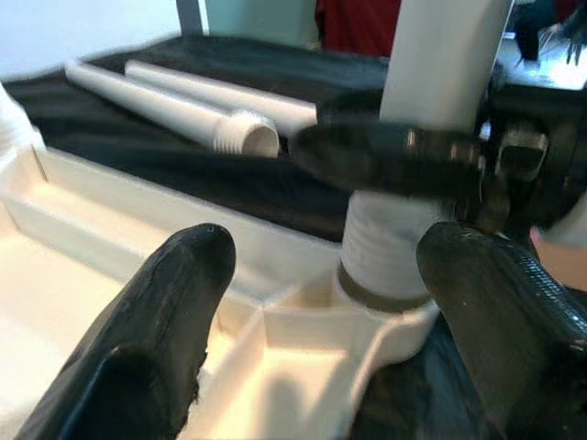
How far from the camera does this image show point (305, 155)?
11.6 cm

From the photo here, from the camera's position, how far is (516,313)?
63 millimetres

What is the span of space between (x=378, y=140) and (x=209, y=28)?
874 mm

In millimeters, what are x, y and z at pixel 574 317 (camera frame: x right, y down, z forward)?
(43, 15, 58)

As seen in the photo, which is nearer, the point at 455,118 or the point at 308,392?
the point at 455,118

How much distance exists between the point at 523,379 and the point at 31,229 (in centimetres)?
28.1

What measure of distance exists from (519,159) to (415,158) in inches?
1.17

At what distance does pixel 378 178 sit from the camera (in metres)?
0.11

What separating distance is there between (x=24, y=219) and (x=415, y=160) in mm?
254

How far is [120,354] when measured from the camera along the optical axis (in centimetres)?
5.5

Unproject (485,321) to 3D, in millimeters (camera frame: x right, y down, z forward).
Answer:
(36, 19, 71)

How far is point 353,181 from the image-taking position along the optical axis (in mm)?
111

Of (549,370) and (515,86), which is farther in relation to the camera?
(515,86)

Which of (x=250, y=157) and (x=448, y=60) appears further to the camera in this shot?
(x=250, y=157)

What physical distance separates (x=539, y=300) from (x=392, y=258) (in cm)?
9.8

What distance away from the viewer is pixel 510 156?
4.19 inches

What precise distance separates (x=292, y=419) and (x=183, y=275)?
0.376 feet

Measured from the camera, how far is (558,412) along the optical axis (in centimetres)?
5.7

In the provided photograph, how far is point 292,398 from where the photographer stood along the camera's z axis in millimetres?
164

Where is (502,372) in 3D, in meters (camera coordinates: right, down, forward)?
(0.036, 0.027, 0.066)

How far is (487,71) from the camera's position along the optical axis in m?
0.11

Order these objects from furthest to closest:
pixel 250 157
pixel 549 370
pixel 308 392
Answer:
pixel 250 157
pixel 308 392
pixel 549 370

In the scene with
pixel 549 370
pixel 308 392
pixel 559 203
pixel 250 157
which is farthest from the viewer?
pixel 250 157
